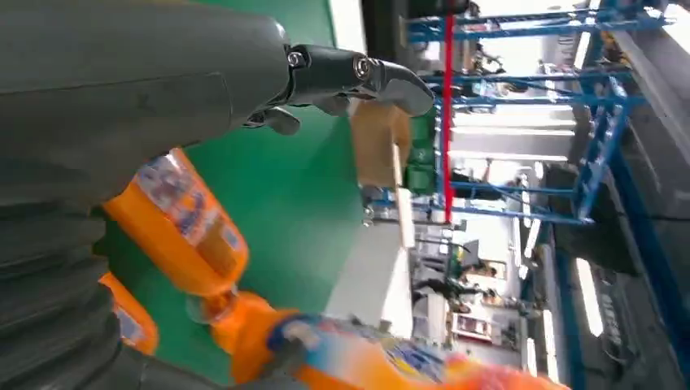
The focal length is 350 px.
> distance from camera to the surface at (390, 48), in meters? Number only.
0.905
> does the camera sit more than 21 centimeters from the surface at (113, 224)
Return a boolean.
True
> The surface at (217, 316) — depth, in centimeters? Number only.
38.7
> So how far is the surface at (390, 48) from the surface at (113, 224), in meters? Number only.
0.792
